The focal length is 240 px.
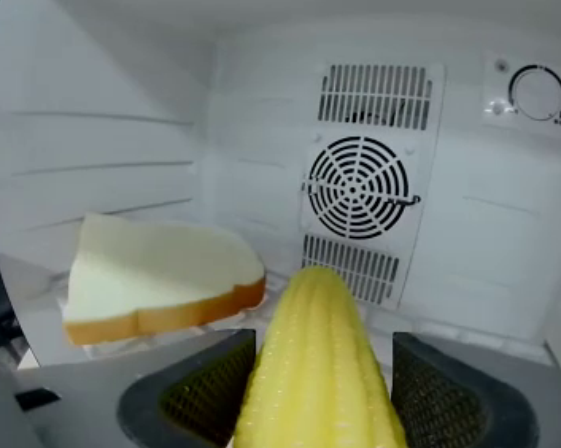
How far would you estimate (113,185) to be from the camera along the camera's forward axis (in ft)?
0.618

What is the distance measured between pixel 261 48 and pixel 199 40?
6.4 centimetres

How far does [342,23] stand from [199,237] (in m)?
0.206

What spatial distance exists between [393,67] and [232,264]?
0.620 feet

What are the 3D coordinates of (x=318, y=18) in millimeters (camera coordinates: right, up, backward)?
(24, 160, -149)

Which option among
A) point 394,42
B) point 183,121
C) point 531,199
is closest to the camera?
point 531,199

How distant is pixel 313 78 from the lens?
0.178m

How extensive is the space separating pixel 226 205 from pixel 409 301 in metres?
0.199

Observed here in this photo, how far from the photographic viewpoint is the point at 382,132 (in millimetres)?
156

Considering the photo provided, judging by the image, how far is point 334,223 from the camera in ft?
0.612

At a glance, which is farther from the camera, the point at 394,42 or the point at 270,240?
the point at 270,240

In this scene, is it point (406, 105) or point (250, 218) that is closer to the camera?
point (406, 105)

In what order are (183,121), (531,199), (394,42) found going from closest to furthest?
(531,199), (394,42), (183,121)

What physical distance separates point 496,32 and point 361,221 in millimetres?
166

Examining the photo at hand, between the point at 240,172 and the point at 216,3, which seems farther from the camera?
the point at 240,172

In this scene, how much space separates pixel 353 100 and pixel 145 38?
0.601 ft

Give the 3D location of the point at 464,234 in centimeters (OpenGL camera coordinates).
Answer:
(12.7, -0.8, -13.7)

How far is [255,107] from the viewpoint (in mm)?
215

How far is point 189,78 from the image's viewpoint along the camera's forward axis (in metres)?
0.213

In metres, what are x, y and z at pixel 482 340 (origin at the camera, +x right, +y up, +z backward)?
(0.147, -0.090, -0.132)

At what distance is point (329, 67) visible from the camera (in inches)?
6.63

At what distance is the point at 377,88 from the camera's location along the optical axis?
152 millimetres

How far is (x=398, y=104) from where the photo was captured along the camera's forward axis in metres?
0.147
